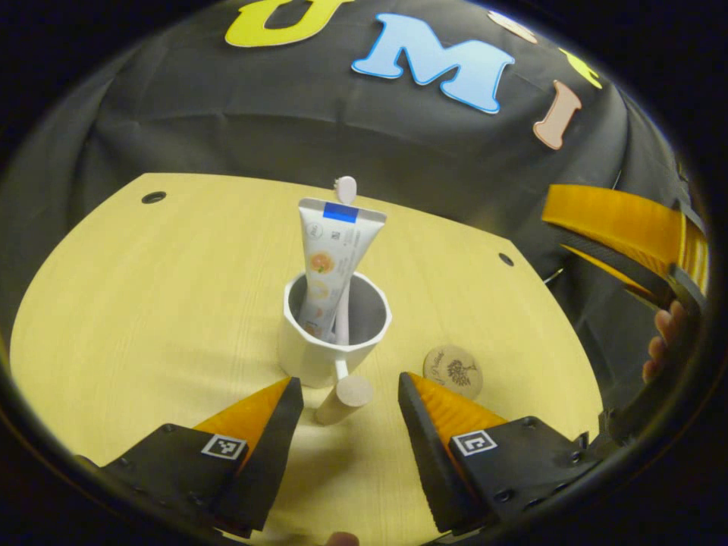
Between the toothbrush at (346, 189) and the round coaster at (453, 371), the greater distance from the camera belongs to the round coaster.
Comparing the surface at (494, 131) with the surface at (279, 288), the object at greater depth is the surface at (494, 131).
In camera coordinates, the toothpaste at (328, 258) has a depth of 143 mm.
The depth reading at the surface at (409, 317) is 328 mm.
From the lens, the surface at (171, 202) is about 342 mm away.
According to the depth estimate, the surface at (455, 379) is 263 mm from the camera.
